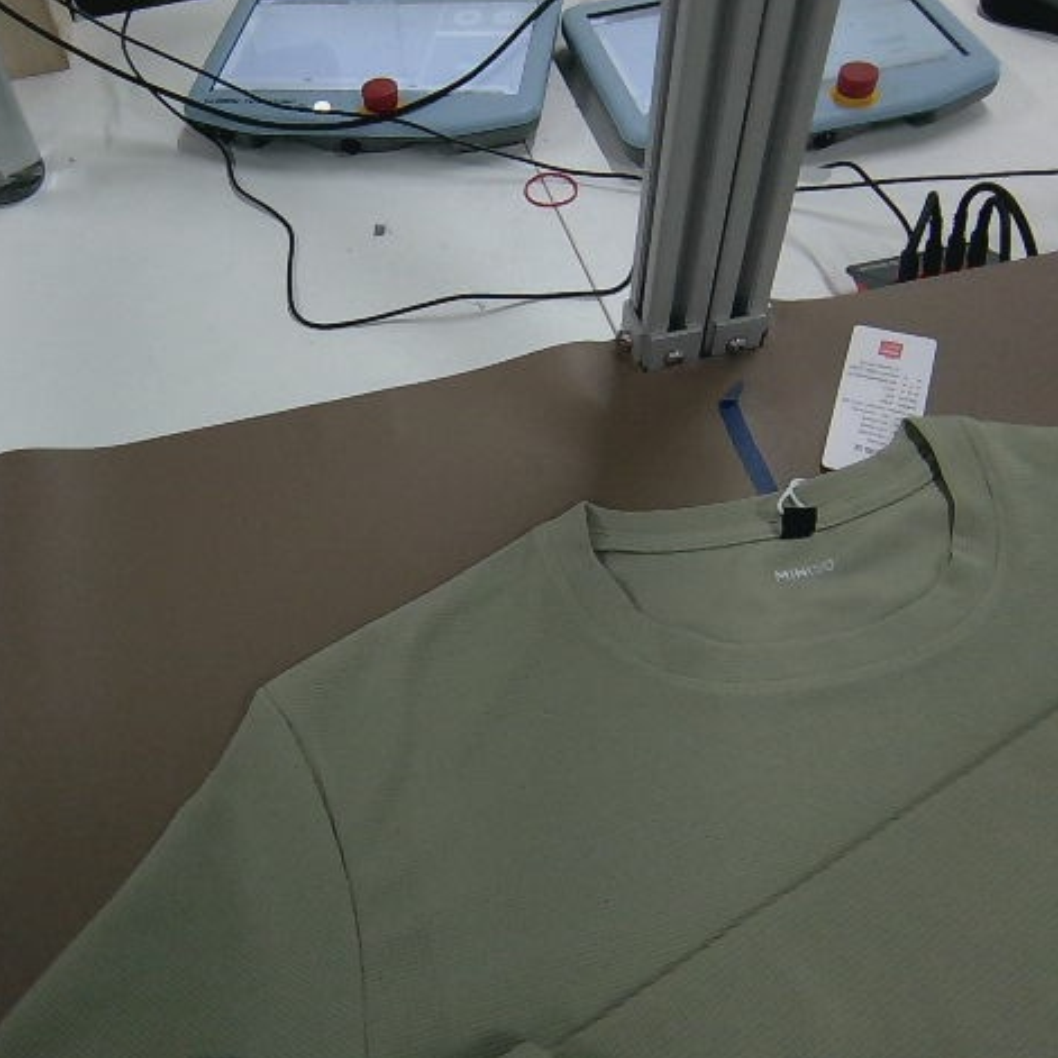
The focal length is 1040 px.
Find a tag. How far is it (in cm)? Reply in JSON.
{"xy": [890, 365], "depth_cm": 51.9}
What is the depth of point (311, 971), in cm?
36.9
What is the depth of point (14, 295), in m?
0.777
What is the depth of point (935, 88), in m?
0.790
